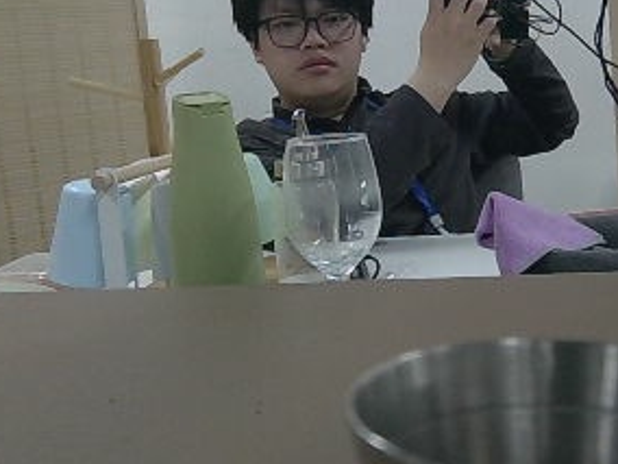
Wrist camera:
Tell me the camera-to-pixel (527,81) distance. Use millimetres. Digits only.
1451
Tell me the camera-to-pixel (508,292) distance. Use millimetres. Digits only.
612
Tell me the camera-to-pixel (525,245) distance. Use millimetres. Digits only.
740
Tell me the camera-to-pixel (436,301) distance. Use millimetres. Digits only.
615
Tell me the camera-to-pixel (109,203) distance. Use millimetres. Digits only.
879
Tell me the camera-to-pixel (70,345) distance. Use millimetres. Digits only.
613
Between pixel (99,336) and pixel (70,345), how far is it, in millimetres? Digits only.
20
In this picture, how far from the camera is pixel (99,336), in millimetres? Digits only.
628
